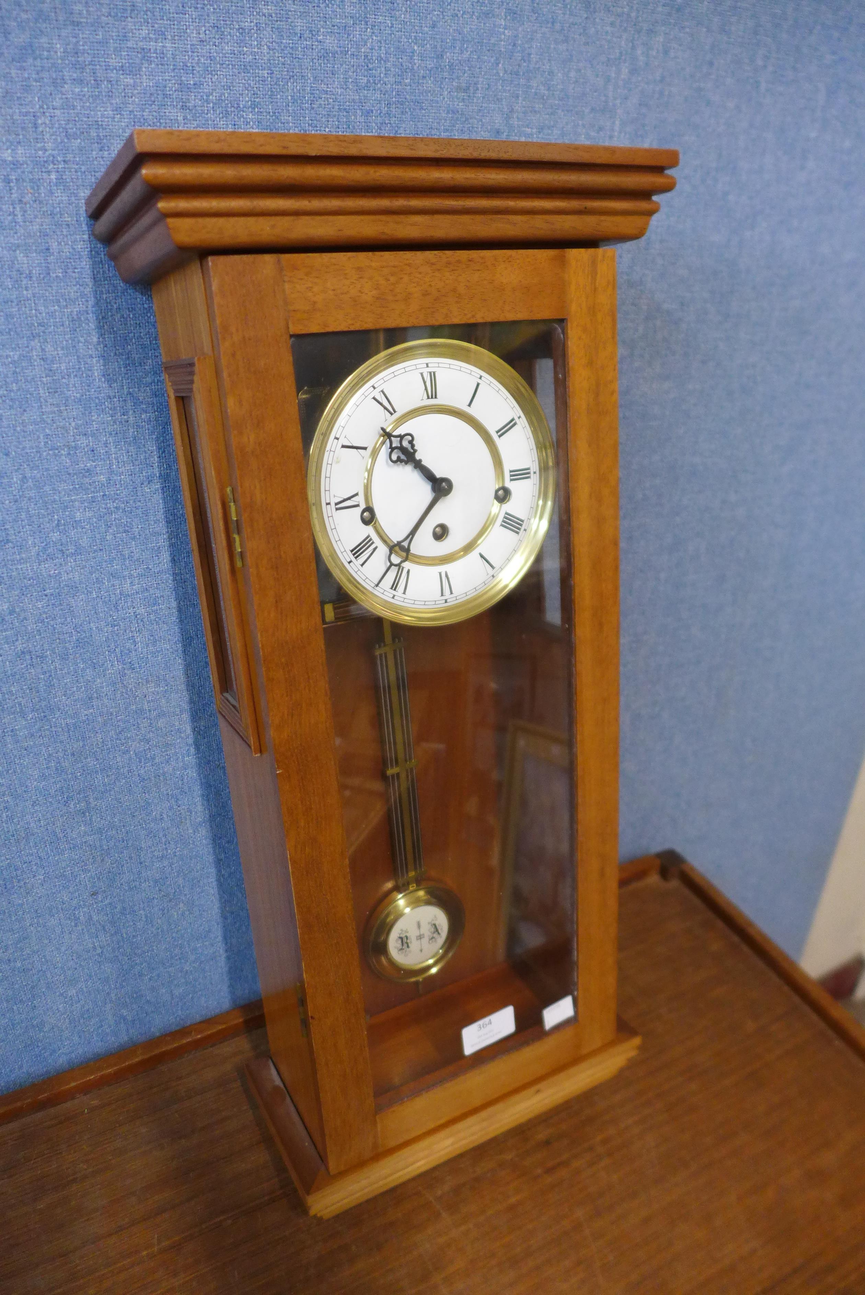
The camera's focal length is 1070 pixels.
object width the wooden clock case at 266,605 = 236 millimeters
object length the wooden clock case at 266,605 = 584 millimeters
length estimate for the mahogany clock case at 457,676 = 639 millimeters
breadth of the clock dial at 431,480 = 167 millimeters
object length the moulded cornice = 294 millimeters
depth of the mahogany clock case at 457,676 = 725 millimeters
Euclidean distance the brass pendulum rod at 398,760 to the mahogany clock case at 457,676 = 69 millimeters
